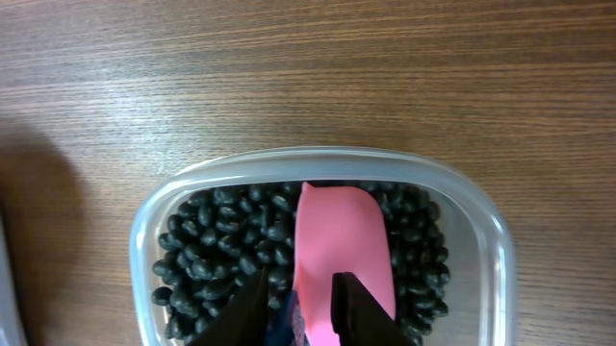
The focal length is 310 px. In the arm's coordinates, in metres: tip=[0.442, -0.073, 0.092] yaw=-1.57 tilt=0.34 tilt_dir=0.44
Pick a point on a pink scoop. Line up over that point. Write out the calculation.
Pink scoop: pixel (341, 236)
Spot straight below the gripper: (314, 255)
Offset right in the picture ≈ 0.010 m
Offset up in the picture ≈ 0.006 m
Picture right, in the arm's axes = (cos(yaw), sin(yaw)) = (cos(-1.57), sin(-1.57)) = (0.001, -1.000)
Picture up, in the arm's axes = (-sin(yaw), cos(yaw)) = (1.000, 0.001)
Move = offset right · picture right + offset up · picture up = 0.010 · (0.001, -1.000) + 0.006 · (1.000, 0.001) = (0.006, -0.010) m
Target = tip + move = (0.442, -0.073) + (0.006, -0.010) = (0.448, -0.083) m
Length of the move = √(0.006² + (-0.010)²) = 0.012 m
Lined up already (within 0.02 m)? 0.012 < 0.02, so yes
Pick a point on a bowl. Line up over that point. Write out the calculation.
Bowl: pixel (484, 250)
Spot straight below the gripper: (314, 255)
Offset right in the picture ≈ 0.064 m
Offset up in the picture ≈ 0.003 m
Picture right, in the arm's axes = (cos(yaw), sin(yaw)) = (cos(-1.57), sin(-1.57)) = (0.001, -1.000)
Picture up, in the arm's axes = (-sin(yaw), cos(yaw)) = (1.000, 0.001)
Move = offset right · picture right + offset up · picture up = 0.064 · (0.001, -1.000) + 0.003 · (1.000, 0.001) = (0.003, -0.064) m
Target = tip + move = (0.442, -0.073) + (0.003, -0.064) = (0.445, -0.137) m
Length of the move = √(0.003² + (-0.064)²) = 0.064 m
Lined up already (within 0.02 m)? 0.064 ≥ 0.02, so no
